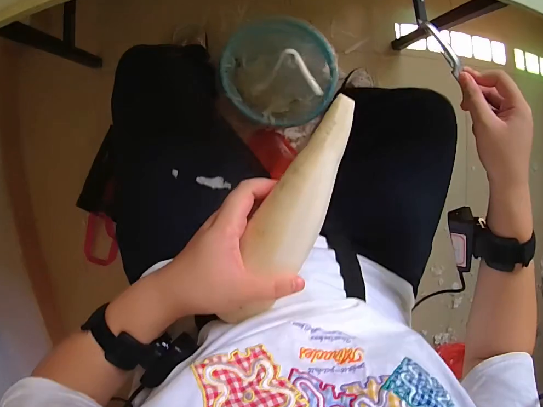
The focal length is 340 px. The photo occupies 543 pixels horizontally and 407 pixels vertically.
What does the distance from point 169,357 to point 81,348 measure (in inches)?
3.38

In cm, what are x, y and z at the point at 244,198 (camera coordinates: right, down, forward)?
(-2.2, -0.4, 27.7)

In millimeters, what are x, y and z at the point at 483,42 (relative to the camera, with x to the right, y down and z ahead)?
(817, -611, 972)

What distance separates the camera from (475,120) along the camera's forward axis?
0.900ft

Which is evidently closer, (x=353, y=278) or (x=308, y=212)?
(x=308, y=212)

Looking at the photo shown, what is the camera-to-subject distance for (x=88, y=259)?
38.78 inches

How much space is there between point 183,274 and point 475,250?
0.304 m

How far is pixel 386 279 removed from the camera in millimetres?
405

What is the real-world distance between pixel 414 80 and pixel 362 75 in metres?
0.200

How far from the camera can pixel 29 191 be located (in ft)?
2.979

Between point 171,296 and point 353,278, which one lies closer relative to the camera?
point 171,296

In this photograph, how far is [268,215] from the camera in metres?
0.264

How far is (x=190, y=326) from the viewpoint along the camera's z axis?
32.2 centimetres

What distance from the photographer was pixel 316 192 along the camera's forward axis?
0.847 ft

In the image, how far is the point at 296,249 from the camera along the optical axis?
262 mm

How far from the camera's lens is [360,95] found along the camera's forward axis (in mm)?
576

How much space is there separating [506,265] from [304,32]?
625 mm

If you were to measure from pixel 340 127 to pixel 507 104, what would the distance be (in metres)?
0.188

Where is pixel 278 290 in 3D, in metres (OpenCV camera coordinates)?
(0.006, 0.067, 0.256)

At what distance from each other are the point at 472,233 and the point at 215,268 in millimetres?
271
